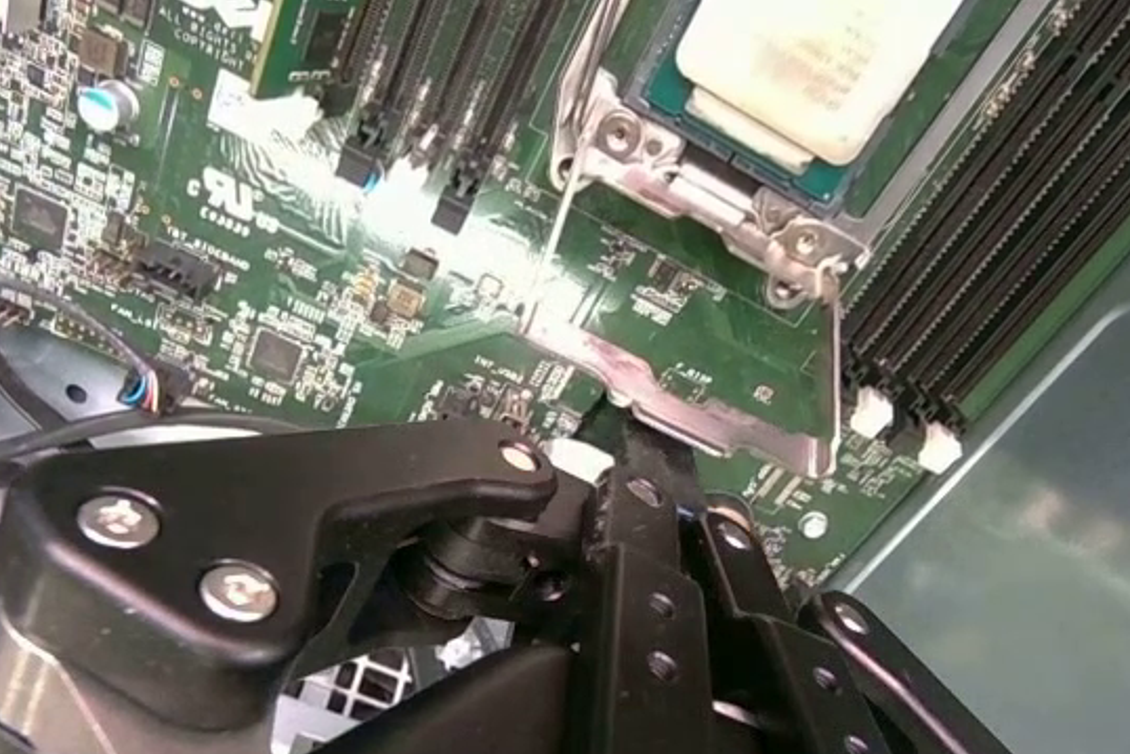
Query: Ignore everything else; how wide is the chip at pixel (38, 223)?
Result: 1.2 centimetres
